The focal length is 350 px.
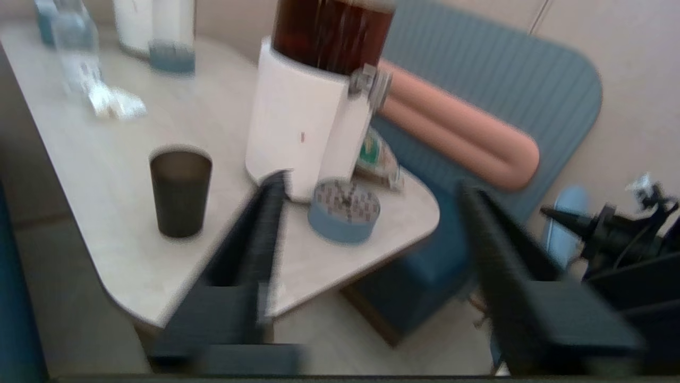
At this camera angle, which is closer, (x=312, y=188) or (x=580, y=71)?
(x=312, y=188)

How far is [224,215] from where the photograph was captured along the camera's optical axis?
57.3 centimetres

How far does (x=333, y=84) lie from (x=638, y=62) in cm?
103.5

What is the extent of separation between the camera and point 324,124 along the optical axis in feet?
1.762

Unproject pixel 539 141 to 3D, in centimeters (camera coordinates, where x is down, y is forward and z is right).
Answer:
(-19.1, 120.8, 70.3)

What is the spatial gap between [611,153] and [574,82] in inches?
10.02

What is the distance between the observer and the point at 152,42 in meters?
0.978

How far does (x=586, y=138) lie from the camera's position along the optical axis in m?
1.127

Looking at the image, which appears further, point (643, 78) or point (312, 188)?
point (643, 78)

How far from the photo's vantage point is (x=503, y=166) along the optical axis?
4.185ft

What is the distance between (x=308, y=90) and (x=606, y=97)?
1052 mm

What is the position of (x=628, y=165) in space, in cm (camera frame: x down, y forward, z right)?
(-9.7, 107.1, 90.4)

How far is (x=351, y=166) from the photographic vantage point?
0.639m

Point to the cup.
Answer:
[180, 192]

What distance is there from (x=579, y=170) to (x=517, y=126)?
0.252 m

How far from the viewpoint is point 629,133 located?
105.1cm

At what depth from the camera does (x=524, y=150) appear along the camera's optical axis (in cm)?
122.1
